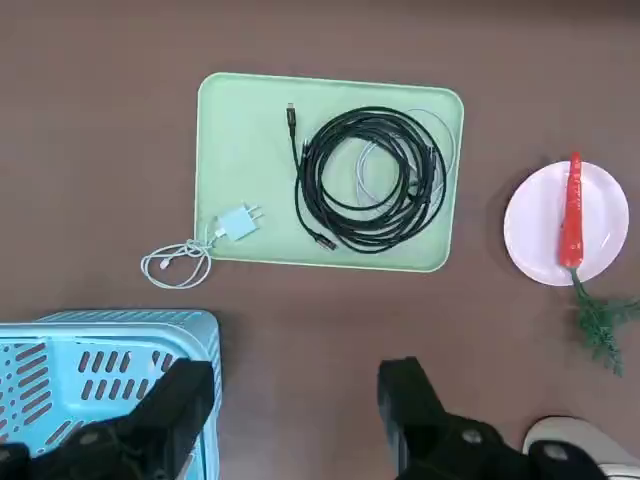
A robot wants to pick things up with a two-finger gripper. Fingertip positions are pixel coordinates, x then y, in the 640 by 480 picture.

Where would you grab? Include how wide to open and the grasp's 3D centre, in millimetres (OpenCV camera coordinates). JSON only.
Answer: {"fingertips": [[385, 189], [419, 236]], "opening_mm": 86, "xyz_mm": [116, -46, 567]}

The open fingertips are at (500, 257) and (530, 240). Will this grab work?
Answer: Yes

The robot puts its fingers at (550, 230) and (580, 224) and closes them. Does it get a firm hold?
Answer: Yes

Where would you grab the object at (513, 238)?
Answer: [[542, 249], [588, 215]]

